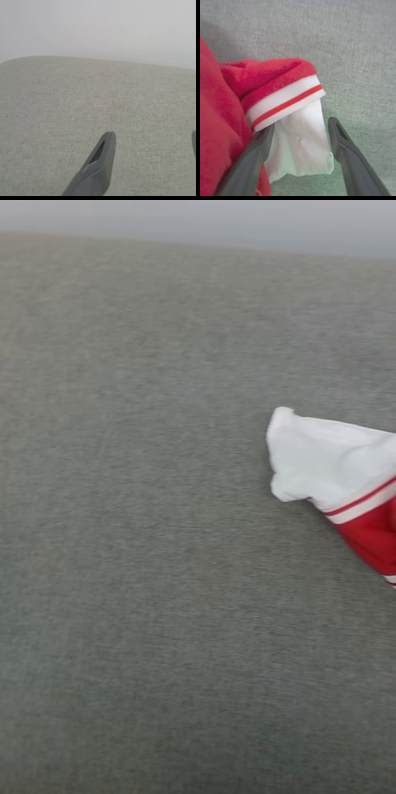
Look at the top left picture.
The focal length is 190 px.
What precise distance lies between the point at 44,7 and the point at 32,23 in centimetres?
5.1

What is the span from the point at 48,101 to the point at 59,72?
7.2 cm

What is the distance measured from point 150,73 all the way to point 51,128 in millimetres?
177

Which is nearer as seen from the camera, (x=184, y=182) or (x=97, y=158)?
(x=97, y=158)

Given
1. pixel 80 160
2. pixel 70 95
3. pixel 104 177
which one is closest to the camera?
pixel 104 177

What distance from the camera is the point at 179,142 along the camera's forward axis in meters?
0.208

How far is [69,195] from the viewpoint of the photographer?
2.73 inches

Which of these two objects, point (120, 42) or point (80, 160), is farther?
point (120, 42)

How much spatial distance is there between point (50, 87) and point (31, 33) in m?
0.275

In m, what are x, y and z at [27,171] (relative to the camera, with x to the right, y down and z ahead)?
(-0.070, 0.075, 0.217)

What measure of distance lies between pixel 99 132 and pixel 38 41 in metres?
0.388

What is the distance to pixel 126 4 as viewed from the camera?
43.9cm

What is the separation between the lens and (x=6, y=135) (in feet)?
0.843

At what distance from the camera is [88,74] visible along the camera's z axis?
1.090 ft

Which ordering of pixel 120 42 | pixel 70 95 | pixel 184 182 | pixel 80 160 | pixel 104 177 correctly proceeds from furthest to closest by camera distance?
pixel 120 42 > pixel 70 95 > pixel 80 160 > pixel 184 182 > pixel 104 177

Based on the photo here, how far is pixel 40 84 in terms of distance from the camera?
325 millimetres

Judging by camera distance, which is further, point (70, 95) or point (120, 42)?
point (120, 42)

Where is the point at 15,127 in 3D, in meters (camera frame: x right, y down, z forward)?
(-0.097, 0.036, 0.265)

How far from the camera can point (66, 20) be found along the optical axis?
1.633 feet

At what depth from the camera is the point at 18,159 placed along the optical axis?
22.9 cm

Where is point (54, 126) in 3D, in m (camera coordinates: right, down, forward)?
(-0.051, 0.035, 0.255)

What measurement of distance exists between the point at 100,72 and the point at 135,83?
0.218 ft

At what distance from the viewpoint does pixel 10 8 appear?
1.644 ft
